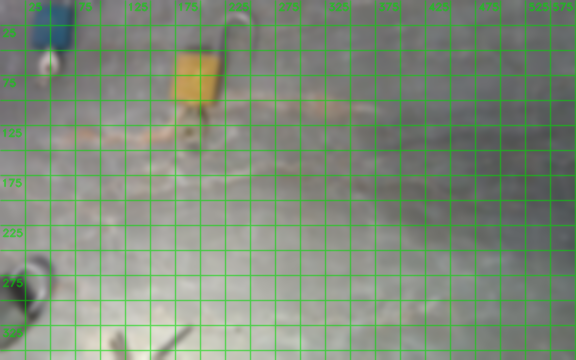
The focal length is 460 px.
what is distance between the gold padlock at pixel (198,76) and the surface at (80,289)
around 0.134m
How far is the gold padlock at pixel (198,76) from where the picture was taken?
around 0.235m
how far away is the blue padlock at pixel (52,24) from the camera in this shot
around 0.250m
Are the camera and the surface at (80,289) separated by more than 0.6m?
no
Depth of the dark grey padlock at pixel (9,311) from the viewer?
around 0.241m
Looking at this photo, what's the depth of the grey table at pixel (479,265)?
around 0.224m
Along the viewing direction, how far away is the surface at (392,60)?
around 0.233m
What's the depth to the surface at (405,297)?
around 0.227m
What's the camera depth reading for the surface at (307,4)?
around 0.240m
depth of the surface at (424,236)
around 0.227m
